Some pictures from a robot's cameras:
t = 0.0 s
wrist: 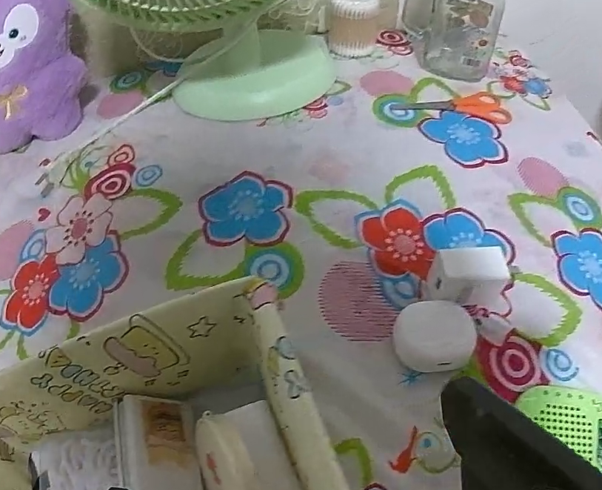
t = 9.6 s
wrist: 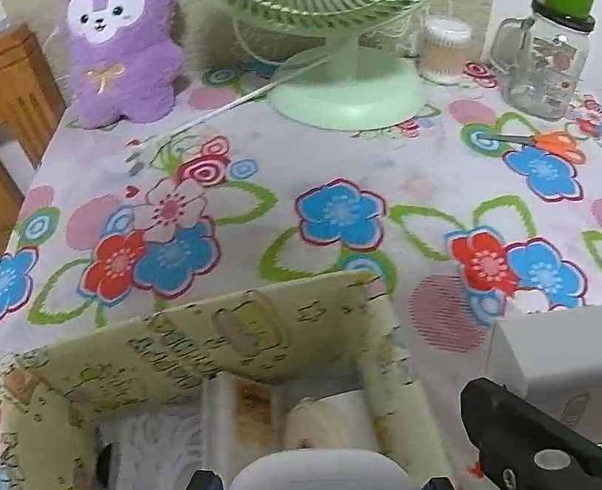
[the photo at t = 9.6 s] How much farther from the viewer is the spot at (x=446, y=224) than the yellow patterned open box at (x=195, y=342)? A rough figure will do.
approx. 15 centimeters
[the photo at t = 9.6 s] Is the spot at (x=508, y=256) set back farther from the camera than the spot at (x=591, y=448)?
yes
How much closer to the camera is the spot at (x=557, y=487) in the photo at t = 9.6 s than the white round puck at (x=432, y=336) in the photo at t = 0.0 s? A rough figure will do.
21 centimeters
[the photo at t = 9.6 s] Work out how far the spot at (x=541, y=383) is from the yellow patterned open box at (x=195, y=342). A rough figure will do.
approx. 17 centimeters
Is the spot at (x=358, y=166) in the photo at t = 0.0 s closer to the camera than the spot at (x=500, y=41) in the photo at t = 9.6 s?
yes
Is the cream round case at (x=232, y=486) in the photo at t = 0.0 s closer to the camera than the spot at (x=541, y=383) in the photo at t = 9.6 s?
no
